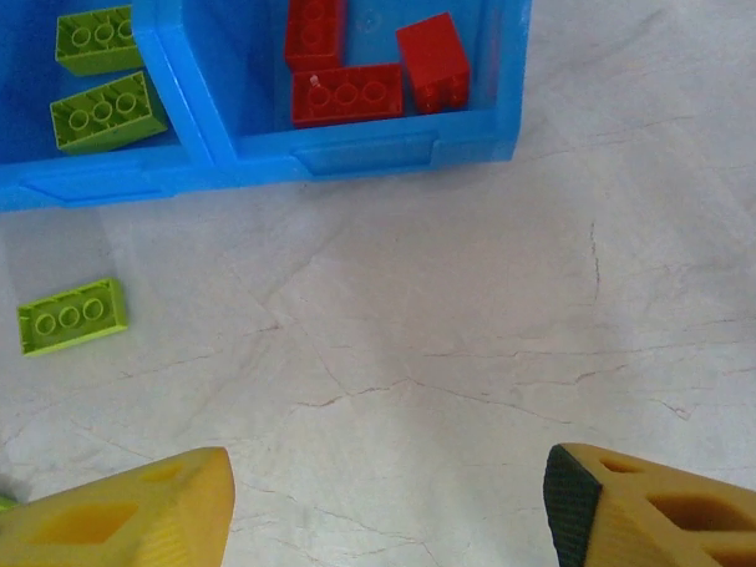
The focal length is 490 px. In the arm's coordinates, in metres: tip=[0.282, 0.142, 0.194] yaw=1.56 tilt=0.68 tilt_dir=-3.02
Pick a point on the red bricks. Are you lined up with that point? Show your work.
Red bricks: at (346, 95)
Going straight down, the gripper lands at: (424, 420)
Error right in the picture ≈ -0.038 m
Error up in the picture ≈ 0.186 m
Picture right, in the arm's axes = (cos(yaw), sin(yaw)) = (cos(1.56), sin(1.56)) = (0.011, 1.000)
Picture up, in the arm's axes = (-sin(yaw), cos(yaw)) = (-1.000, 0.011)
Move = error right × picture right + error up × picture up = -0.038 × (0.011, 1.000) + 0.186 × (-1.000, 0.011) = (-0.186, -0.036) m
Target = tip + move = (0.282, 0.142) + (-0.186, -0.036) = (0.096, 0.106) m
Distance to move = √((-0.186)² + (-0.036)²) = 0.189 m
Lined up (within 0.02 m)? 0.189 ≥ 0.02, so no
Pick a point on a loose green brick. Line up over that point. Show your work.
Loose green brick: at (72, 315)
Going straight down, the gripper lands at: (424, 420)
Error right in the picture ≈ -0.213 m
Error up in the picture ≈ 0.064 m
Picture right, in the arm's axes = (cos(yaw), sin(yaw)) = (cos(1.56), sin(1.56)) = (0.011, 1.000)
Picture up, in the arm's axes = (-sin(yaw), cos(yaw)) = (-1.000, 0.011)
Move = error right × picture right + error up × picture up = -0.213 × (0.011, 1.000) + 0.064 × (-1.000, 0.011) = (-0.066, -0.212) m
Target = tip + move = (0.282, 0.142) + (-0.066, -0.212) = (0.216, -0.070) m
Distance to move = √((-0.066)² + (-0.212)²) = 0.222 m
Lined up before the move (within 0.02 m)? 0.222 ≥ 0.02, so no
